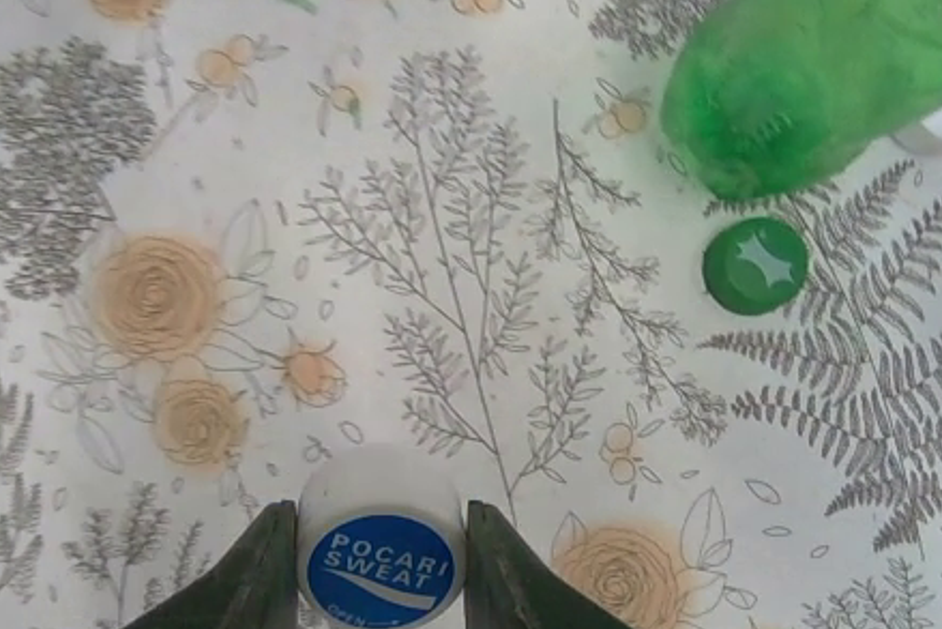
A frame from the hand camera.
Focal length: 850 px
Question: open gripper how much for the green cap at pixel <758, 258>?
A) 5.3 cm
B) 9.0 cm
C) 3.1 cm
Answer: C

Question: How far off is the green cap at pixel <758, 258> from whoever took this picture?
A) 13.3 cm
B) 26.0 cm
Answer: B

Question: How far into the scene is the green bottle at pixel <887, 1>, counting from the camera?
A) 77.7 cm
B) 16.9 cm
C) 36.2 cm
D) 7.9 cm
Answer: B

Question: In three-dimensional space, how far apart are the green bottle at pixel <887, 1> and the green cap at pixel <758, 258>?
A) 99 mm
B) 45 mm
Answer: A

